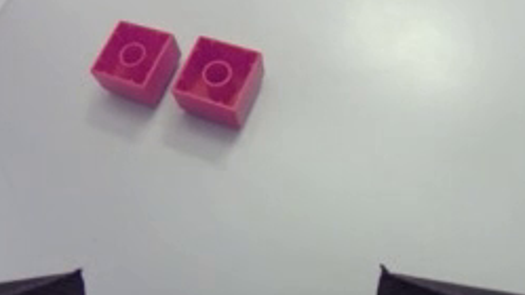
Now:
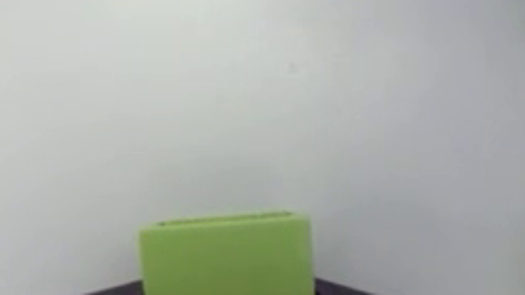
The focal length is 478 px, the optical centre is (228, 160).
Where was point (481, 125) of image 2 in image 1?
[524, 263]
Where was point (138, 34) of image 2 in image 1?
[331, 200]
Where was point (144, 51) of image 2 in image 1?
[334, 211]
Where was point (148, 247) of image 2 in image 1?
out of view
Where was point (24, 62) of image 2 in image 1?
[257, 207]
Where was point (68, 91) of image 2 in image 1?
[286, 230]
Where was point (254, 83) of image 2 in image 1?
[396, 235]
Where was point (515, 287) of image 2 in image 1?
out of view
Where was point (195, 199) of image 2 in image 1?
out of view
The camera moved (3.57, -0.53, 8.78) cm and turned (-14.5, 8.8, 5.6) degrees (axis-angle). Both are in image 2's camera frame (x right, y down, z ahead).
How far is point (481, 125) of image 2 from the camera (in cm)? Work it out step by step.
Same point in image 1: (524, 263)
Lens distortion: too large to triangulate
Depth: about 11.9 cm
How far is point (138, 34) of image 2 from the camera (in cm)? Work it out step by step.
Same point in image 1: (331, 200)
Lens distortion: small
Corrected for the turn = (331, 200) rotated by (14.5, -8.8, -5.6) degrees = (254, 72)
Shift in x = 254 - 138 = 116 px
Pixels from centre = 254 - 228 = 26 px
Depth = (focal length * move right - pixels from centre * move ahead) / shift = (478 * 3.57 - 26 * 8.78) / 116 = (1706.46 - 228.28) / 116 = 1478.18 / 116 = 12.7 cm
